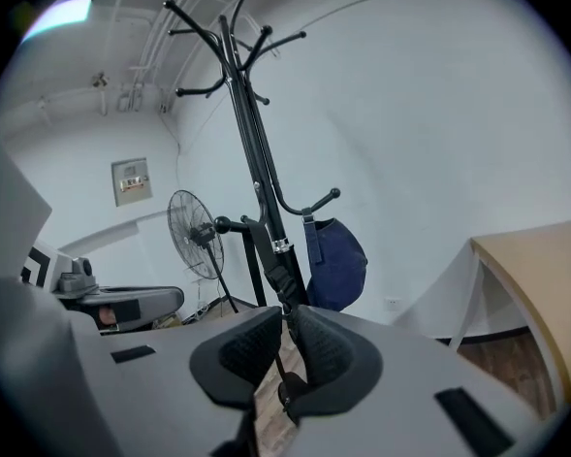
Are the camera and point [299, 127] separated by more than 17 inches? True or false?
True
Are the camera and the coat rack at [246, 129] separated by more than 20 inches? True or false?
False
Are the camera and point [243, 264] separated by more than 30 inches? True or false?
True
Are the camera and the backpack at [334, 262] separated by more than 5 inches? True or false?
True
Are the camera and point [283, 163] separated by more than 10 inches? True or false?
True
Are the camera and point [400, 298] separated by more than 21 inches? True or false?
True
